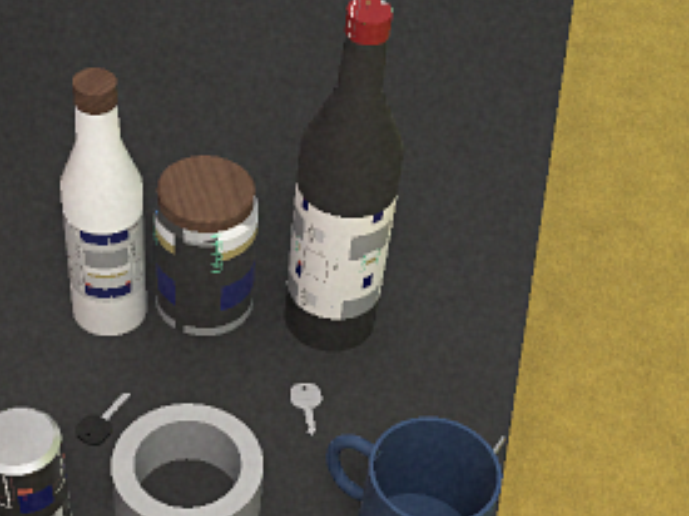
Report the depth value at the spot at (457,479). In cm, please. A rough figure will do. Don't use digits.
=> Ninety-one centimetres
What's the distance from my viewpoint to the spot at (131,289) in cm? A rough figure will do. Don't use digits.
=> One hundred centimetres
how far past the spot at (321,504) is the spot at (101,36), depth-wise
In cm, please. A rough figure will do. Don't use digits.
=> Thirty-seven centimetres
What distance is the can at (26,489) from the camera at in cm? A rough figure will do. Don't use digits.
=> Seventy-eight centimetres
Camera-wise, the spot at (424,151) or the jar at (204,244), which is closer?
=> The jar at (204,244)
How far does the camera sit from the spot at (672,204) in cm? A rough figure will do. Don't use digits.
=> Two hundred fourteen centimetres
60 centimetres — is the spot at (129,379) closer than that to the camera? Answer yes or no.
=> No
